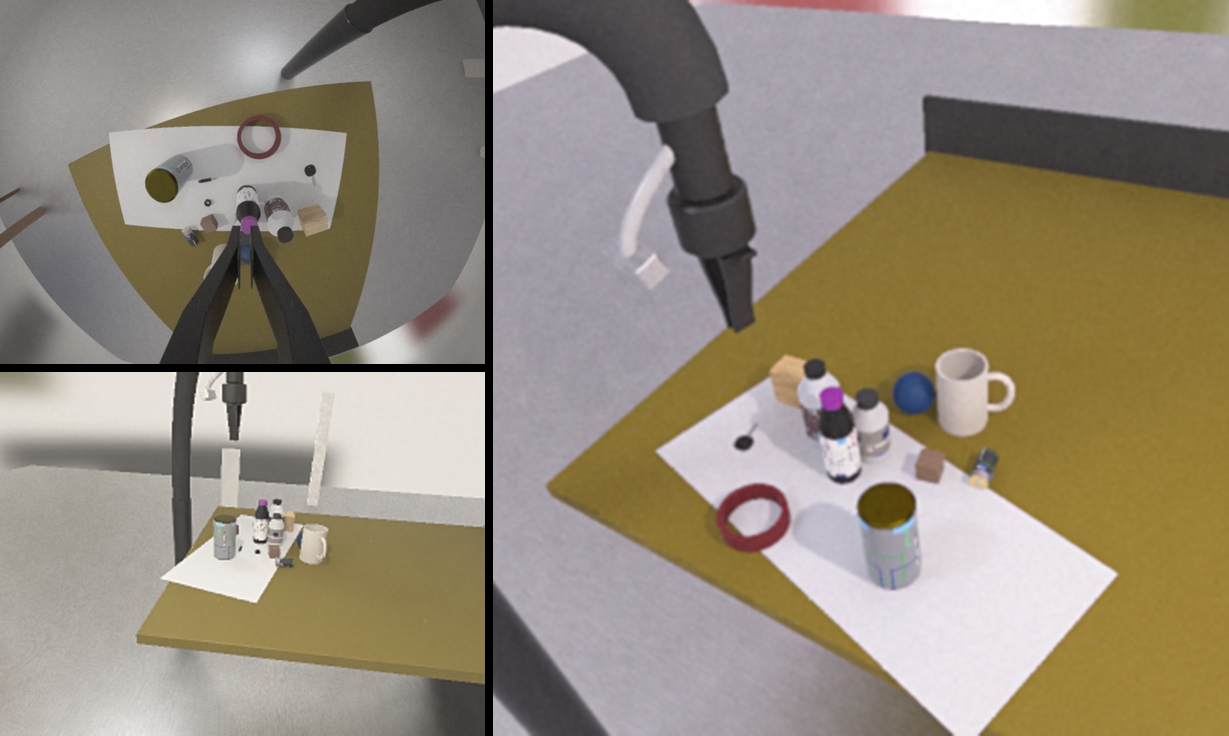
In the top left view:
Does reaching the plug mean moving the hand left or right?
For alignment with the plug, the direction of travel is left.
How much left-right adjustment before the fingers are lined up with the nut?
The TCP must translate sideways to align with the nut, by 0.093m left.
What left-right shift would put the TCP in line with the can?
The lateral move that lines the hand up with the can is 0.131m left.
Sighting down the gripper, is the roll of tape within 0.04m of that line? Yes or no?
No
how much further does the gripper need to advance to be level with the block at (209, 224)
Only counting the approach direction, the block at (209, 224) is forward of the fingertip plane by 0.289m.
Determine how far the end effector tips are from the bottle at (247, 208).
Measured at the fingertips, my distance to the bottle at (247, 208) is 0.226m.
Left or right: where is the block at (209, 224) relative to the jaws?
To center on the block at (209, 224), the arm must translate left.
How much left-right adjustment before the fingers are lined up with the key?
For the fingers to line up with the key, the hand should shift 0.156m right.
